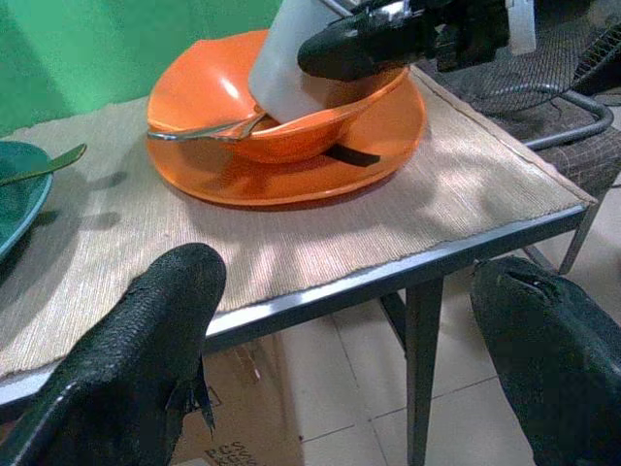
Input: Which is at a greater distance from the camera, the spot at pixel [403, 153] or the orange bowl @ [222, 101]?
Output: The orange bowl @ [222, 101], it's more distant.
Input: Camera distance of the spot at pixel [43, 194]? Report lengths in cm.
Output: Roughly 24.9 cm.
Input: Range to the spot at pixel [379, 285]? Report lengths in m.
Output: I'd say 0.213 m.
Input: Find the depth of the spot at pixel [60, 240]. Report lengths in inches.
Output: 10.6 in or so.
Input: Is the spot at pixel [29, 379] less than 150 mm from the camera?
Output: no
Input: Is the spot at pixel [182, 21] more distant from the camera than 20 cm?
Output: yes
